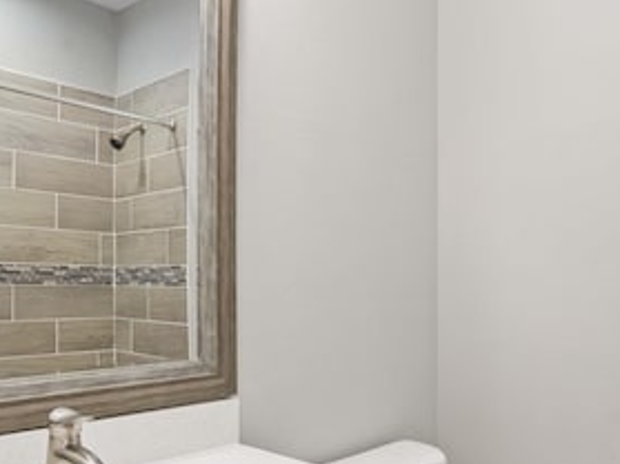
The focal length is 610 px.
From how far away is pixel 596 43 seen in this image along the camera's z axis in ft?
4.99

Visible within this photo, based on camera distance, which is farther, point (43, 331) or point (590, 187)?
point (590, 187)

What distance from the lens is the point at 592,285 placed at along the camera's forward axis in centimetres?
148

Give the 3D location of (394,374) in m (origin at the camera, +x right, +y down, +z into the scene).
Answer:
(0.25, 0.41, 1.71)

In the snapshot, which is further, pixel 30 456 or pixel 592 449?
pixel 592 449

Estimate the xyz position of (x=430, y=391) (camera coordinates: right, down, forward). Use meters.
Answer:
(0.37, 0.49, 1.81)

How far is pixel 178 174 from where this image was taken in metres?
1.33

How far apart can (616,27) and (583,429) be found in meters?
1.03

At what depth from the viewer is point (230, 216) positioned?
1380 millimetres

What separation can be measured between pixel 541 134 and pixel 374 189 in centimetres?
48

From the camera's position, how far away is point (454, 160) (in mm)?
1847

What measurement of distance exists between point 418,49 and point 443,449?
1211mm

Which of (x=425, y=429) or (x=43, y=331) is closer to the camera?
(x=43, y=331)

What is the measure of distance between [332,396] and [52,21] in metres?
0.98

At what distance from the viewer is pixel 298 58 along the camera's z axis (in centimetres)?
156

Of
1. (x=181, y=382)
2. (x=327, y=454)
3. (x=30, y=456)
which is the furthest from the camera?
(x=327, y=454)

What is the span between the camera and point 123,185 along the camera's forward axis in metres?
1.27

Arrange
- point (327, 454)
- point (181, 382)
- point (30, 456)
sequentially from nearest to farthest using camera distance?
point (30, 456)
point (181, 382)
point (327, 454)

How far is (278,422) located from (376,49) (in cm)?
102

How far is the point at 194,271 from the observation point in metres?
1.34

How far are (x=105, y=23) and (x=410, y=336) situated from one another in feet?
3.52

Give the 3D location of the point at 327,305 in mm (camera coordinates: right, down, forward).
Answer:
(55, 190, 1564)

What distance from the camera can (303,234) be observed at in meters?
1.53
